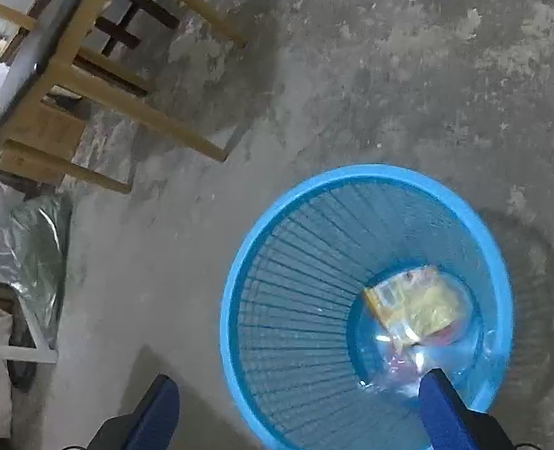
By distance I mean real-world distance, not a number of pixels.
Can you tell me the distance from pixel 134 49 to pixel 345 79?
38.81 inches

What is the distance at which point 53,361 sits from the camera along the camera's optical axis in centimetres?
102.3

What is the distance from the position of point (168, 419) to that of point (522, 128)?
527mm

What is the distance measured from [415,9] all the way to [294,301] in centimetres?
56.4

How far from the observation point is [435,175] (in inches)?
19.42

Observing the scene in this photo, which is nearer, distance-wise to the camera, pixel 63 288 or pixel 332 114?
pixel 332 114

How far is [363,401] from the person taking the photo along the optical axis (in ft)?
1.31

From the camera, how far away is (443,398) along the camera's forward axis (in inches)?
3.54

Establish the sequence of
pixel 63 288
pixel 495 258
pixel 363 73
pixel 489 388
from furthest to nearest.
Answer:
1. pixel 63 288
2. pixel 363 73
3. pixel 495 258
4. pixel 489 388

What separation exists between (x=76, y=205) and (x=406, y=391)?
1152 mm

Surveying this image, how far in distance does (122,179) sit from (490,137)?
0.90 metres

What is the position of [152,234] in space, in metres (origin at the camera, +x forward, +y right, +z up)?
(0.839, -0.278, -0.015)

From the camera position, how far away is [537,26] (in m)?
0.45

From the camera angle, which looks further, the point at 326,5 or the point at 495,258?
the point at 326,5

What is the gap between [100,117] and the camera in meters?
1.26

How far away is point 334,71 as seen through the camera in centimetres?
65.8

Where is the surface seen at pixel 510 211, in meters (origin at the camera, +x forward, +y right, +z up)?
(0.417, 0.287, 0.026)

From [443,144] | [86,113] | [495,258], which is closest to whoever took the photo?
[495,258]

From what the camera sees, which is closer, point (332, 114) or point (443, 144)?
point (443, 144)

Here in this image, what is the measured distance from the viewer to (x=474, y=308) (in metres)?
0.39

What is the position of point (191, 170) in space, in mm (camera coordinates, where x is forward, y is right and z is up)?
(816, -184, 121)

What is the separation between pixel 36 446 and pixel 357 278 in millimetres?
1337

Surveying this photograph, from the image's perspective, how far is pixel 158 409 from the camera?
0.09 m
